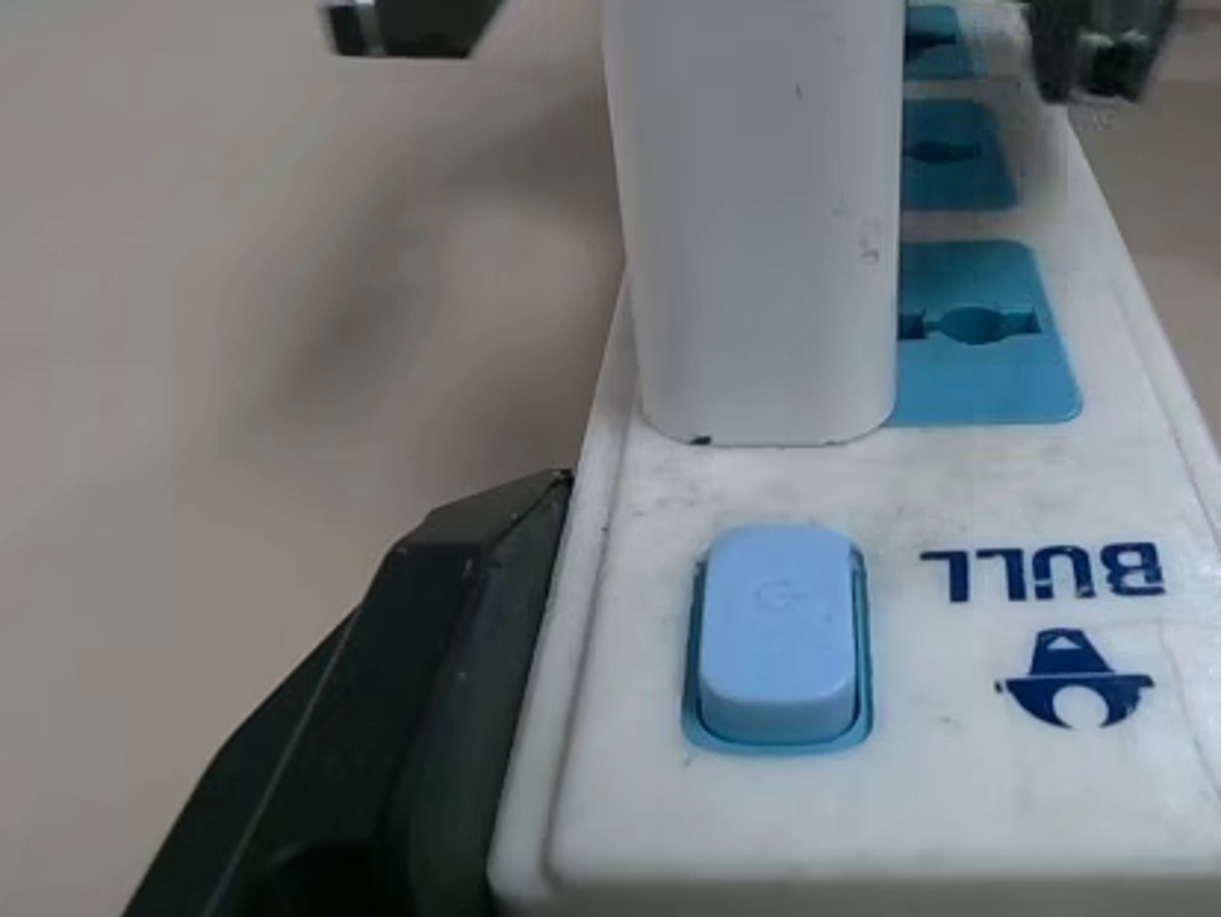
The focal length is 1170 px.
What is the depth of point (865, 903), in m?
0.070
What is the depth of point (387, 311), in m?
0.174
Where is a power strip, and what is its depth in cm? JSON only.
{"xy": [1021, 588], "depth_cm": 8.4}
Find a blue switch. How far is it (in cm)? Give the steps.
Pixel: (777, 638)
Opposite edges: (691, 636), (859, 636)
Apparent size = 859 − 691 = 168 px
Real size ≈ 1.1 cm
Distance from the camera = focal length × real size / apparent size = 1170 × 1.1 / 168 = 7.7 cm
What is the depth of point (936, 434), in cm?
9.7
